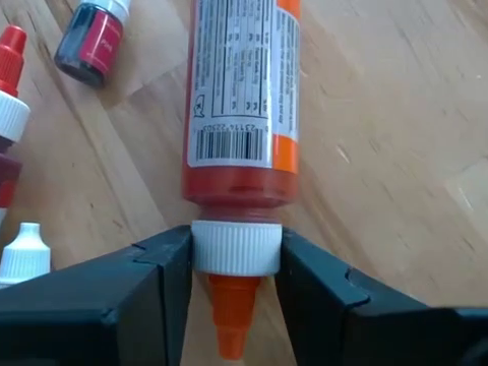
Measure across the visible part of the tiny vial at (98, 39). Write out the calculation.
Real size ≈ 2.0 cm
Edges: (66, 28), (119, 46)
Size in pixels = √((119 - 66)² + (46 - 28)²) = 56 px
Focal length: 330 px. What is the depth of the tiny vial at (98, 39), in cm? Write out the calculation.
Depth = focal length × real size / size in pixels = 330 × 2.0 / 56 = 11.8 cm
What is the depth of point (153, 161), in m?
0.125
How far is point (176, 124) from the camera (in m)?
0.126
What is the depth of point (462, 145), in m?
0.112
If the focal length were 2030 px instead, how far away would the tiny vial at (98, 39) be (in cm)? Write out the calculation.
Depth = focal length × real size / size in pixels = 2030 × 2.0 / 56 = 72.5 cm
